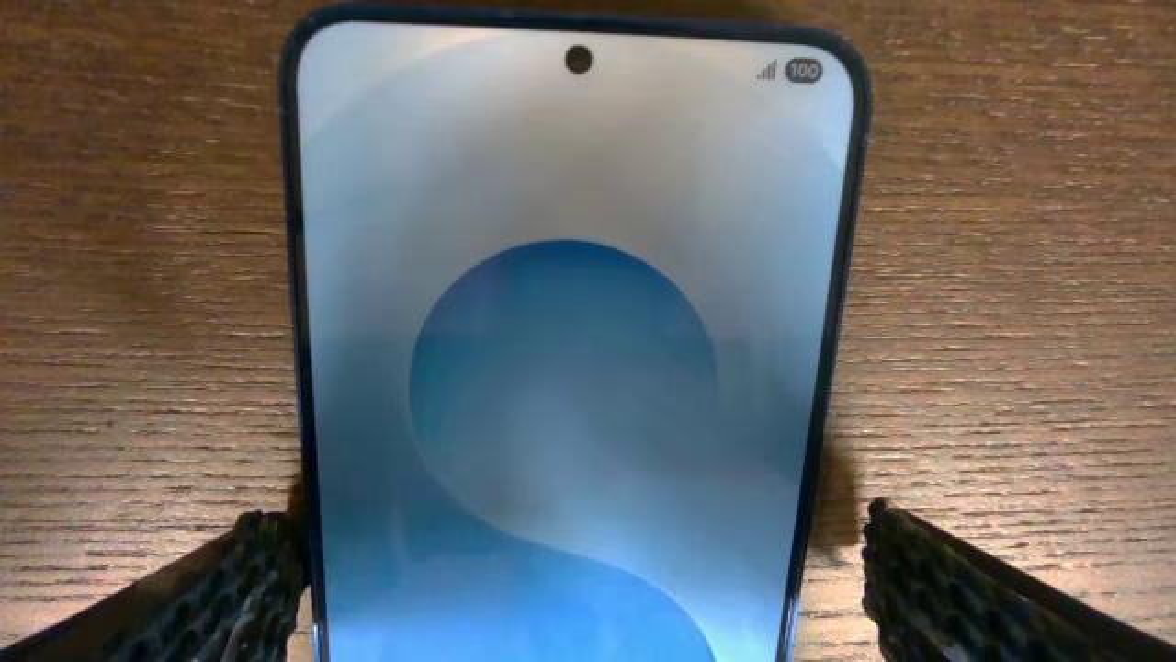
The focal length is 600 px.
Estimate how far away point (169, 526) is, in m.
0.10
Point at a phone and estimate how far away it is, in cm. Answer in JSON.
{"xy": [574, 177], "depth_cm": 7.5}
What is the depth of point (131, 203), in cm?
8.6
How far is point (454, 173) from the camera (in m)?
0.07
